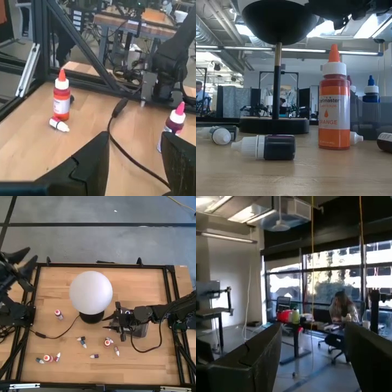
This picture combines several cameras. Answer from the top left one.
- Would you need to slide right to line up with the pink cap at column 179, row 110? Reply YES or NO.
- YES.
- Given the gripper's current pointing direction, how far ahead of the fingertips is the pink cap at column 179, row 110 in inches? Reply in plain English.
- I'd say 9.8 inches.
